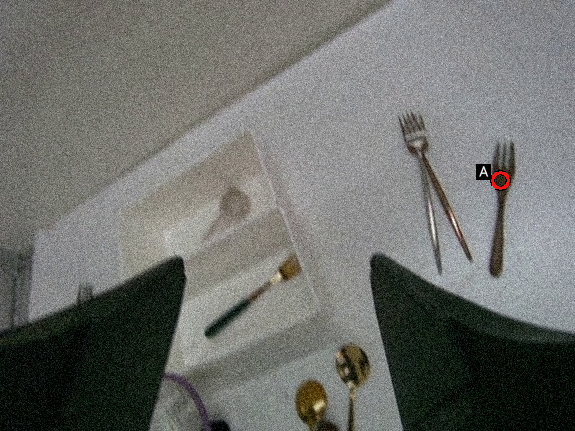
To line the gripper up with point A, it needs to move 257 mm to the right.
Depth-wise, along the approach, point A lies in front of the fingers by 219 mm.
